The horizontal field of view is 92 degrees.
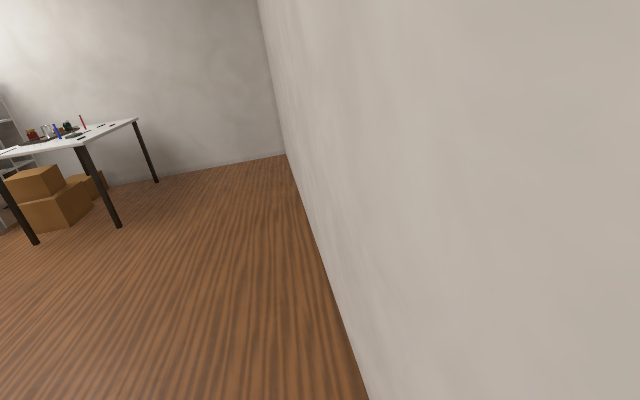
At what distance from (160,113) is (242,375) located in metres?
3.372

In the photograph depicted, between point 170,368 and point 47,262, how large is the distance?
1754 mm

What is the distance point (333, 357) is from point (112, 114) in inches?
147.74

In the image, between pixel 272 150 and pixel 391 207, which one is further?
pixel 272 150

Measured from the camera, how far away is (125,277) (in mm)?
2016

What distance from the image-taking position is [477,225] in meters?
0.260

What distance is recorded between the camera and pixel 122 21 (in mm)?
3264

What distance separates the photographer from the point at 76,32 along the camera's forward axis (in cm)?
322.9

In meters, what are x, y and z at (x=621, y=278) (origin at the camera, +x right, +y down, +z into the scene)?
(0.149, 0.039, 0.153)

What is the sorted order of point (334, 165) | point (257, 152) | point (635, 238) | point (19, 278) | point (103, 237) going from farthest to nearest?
point (257, 152) > point (103, 237) > point (19, 278) > point (334, 165) > point (635, 238)

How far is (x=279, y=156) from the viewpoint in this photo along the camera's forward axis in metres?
4.079

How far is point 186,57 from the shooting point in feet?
11.488

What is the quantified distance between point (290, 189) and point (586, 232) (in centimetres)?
286.1

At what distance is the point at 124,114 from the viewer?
11.846ft

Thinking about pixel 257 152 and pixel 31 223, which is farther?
pixel 257 152

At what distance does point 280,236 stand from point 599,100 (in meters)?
2.135

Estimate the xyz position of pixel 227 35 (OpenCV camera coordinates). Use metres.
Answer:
(-1.043, -1.856, 3.492)

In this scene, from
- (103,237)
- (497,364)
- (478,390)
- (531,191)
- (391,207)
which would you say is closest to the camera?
(531,191)

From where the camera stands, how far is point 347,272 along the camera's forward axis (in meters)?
1.007

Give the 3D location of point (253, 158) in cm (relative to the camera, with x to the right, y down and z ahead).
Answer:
(-88.0, -54.9, 409.7)

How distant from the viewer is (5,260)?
8.092ft

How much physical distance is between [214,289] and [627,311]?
185.4 centimetres

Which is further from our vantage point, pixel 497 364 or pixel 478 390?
pixel 478 390
